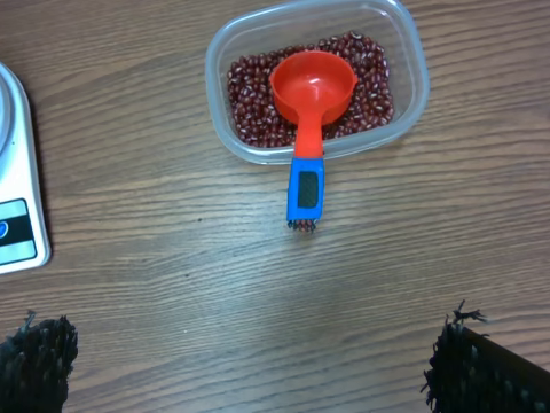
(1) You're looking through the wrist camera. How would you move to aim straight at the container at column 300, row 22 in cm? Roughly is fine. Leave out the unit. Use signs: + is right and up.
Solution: +3, +8
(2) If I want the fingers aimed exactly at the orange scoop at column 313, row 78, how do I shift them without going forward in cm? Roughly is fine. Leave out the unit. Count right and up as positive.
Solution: +5, +4
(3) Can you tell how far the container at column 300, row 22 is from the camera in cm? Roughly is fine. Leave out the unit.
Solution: 29
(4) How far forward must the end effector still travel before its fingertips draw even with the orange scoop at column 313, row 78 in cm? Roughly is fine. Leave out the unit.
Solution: 26
